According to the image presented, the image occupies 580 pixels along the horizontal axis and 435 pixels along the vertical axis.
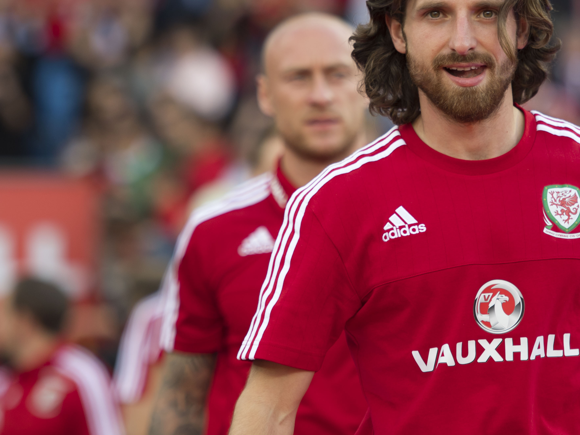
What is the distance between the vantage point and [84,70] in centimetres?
2894

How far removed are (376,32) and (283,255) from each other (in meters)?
0.97

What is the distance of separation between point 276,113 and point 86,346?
9047mm

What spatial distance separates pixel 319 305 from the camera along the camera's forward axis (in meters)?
6.19

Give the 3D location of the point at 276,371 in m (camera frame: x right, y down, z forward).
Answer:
(-0.04, 0.41, 6.23)

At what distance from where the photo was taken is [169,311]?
905cm

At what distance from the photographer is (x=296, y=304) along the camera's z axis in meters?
6.19

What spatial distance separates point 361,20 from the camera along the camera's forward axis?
2985 cm

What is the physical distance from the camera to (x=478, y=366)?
602 centimetres

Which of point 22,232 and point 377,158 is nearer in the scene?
point 377,158

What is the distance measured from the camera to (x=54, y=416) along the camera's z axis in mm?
13652

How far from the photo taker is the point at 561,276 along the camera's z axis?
19.9 ft

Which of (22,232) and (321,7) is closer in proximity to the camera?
(22,232)

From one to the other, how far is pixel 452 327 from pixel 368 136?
23.5 ft

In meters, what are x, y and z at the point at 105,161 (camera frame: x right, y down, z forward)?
(-2.07, -0.63, 26.27)

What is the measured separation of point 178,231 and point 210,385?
43.4 ft

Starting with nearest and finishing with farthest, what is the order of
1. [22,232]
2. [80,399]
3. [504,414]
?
[504,414] < [80,399] < [22,232]

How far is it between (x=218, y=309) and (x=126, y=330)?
7369mm

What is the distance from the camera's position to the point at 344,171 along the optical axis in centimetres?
636

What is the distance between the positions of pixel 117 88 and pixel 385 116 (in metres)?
20.7

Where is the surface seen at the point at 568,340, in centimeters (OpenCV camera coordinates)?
(72, 32, 607)

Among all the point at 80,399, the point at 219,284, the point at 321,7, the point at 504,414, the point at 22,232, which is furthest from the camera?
the point at 321,7

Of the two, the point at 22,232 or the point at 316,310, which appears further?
the point at 22,232
